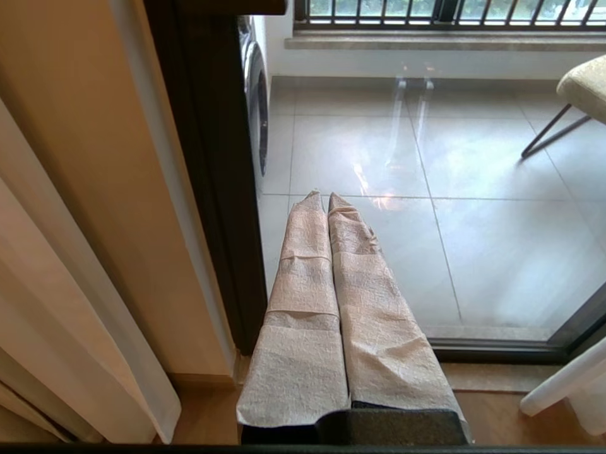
How far back from pixel column 4, row 182 is pixel column 164, row 178 along the optical axis, in cm? A rough figure will do.

12

which one is more distant pixel column 17, row 245 or pixel column 105, row 336

pixel column 105, row 336

What's the depth to pixel column 190, row 24, in cm? A rough figure will do.

51

What distance separates pixel column 541, row 430 from the camera, in cm? A rough figure will do.

119

Determine whether pixel column 69, row 171 is positioned at a distance of less than 100 centimeters from the camera.

Yes.

